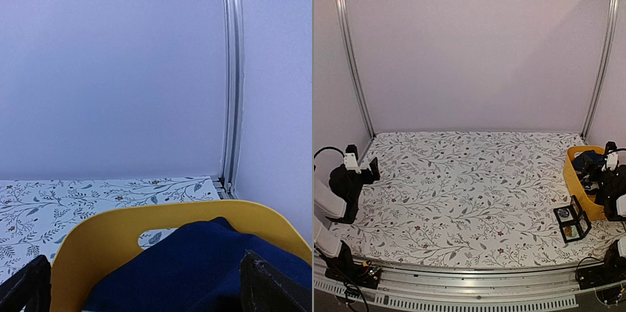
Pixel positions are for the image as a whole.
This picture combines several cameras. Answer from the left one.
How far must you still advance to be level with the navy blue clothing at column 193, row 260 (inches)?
2.1 inches.
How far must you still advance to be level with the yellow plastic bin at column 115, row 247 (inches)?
3.6 inches.
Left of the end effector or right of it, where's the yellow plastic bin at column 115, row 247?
Left.
